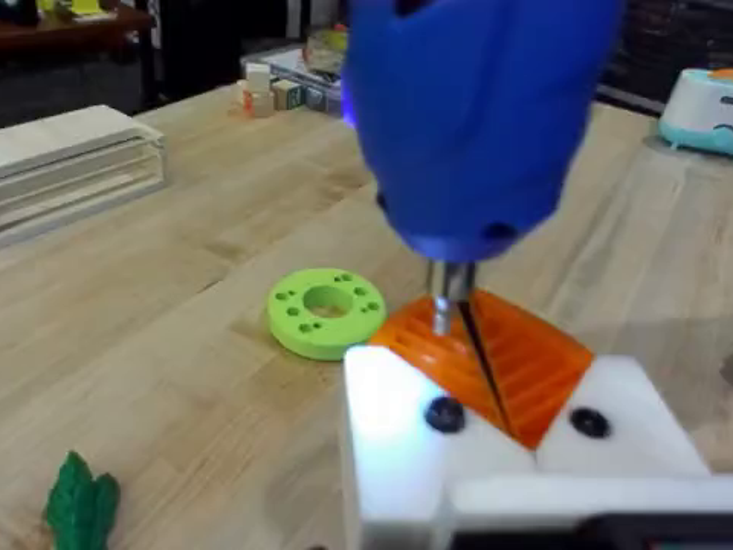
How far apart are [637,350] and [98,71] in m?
3.470

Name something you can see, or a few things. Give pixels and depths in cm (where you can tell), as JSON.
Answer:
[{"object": "small dark green vegetable", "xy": [81, 501], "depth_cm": 26.0}, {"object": "white slatted block", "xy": [46, 165], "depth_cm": 47.6}, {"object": "bright green ring disc", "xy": [327, 310]}, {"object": "white holder", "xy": [510, 443]}, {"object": "blue screwdriver", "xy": [474, 124], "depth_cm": 8.6}]

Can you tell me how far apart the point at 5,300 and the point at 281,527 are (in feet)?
0.898

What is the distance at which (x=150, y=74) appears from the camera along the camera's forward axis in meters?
2.335

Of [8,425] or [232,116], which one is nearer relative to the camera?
[8,425]

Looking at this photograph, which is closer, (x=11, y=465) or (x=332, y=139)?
(x=11, y=465)

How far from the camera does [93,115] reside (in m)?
0.545

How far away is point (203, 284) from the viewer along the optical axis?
438mm

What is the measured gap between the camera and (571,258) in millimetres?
534

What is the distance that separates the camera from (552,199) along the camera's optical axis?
0.101 metres

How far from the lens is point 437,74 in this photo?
0.083m

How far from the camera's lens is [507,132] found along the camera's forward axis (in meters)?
0.087

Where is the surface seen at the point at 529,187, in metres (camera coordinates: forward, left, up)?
(0.095, -0.027, 0.015)

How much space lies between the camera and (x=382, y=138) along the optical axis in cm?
9.4

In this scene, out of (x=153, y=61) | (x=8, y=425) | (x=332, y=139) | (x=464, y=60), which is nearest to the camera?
(x=464, y=60)

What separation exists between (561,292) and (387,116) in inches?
17.00

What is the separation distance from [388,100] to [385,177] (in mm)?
15

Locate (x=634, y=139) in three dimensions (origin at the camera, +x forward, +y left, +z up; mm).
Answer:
(793, -365, 185)
